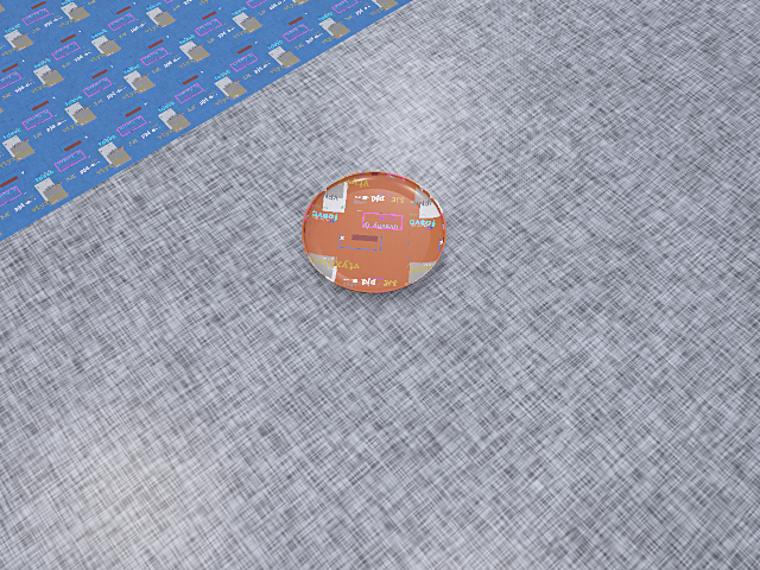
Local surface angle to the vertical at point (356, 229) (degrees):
90 degrees
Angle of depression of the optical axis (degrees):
61 degrees
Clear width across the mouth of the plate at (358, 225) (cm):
14.3 cm
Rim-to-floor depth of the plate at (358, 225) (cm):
1.0 cm
